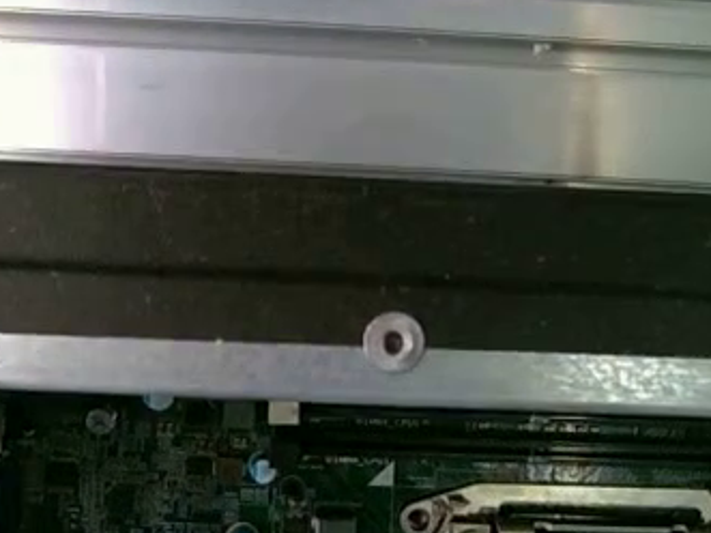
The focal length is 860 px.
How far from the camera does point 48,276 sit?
2.64 inches

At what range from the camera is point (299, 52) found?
0.246 meters

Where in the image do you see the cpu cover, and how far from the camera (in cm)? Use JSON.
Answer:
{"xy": [600, 516], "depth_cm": 22.5}

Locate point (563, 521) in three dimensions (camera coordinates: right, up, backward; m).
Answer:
(0.052, -0.064, -0.224)

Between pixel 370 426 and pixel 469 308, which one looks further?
pixel 370 426

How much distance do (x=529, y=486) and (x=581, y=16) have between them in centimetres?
13.6

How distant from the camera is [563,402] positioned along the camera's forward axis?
0.073 m

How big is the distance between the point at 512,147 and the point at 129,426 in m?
0.135

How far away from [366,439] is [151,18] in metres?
0.132

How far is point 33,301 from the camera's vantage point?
0.220 ft

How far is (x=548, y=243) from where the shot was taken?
0.233 feet

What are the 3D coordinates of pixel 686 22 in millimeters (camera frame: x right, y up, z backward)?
(99, 73, -260)

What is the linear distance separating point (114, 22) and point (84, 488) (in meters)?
0.129

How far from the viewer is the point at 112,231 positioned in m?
0.067

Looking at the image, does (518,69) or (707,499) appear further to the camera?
(518,69)

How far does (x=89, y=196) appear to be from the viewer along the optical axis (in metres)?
0.066

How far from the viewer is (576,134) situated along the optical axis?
0.851ft
